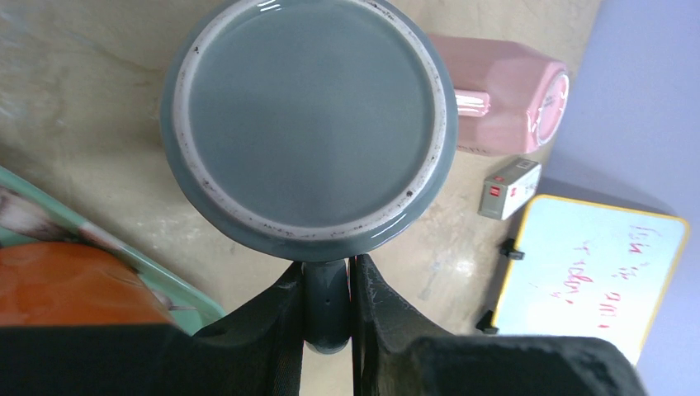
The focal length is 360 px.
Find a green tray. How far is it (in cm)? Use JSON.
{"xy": [37, 220], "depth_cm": 14.2}
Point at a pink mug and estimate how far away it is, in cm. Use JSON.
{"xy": [508, 80], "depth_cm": 21.4}
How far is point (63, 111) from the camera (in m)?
0.141
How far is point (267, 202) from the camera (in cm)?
10.9
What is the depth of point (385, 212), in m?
0.114
